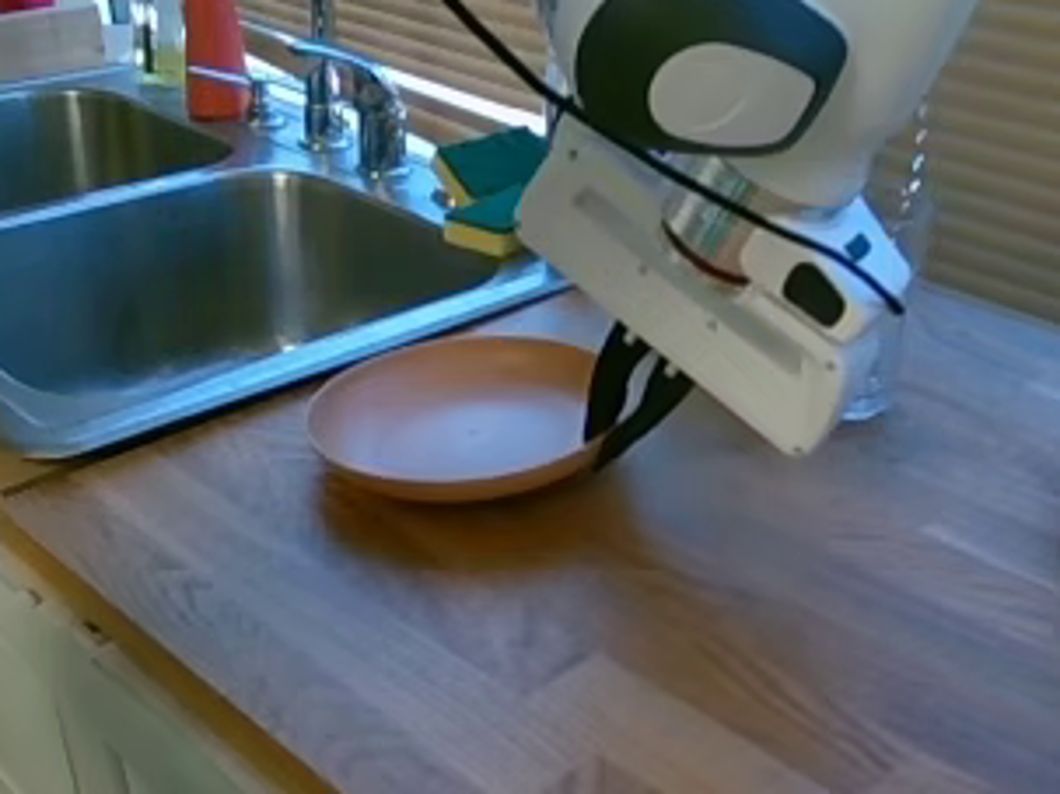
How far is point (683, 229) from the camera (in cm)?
63.0
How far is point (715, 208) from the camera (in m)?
0.613
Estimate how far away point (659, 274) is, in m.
0.678
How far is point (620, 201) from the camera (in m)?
0.670
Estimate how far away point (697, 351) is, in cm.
68.6
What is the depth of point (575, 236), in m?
0.694
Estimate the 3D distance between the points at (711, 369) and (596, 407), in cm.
8.6
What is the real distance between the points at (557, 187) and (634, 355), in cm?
9.4
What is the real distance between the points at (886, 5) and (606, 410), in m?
0.275
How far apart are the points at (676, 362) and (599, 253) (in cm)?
6.7
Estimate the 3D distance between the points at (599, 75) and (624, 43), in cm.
1.7
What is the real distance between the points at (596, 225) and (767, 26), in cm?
19.1
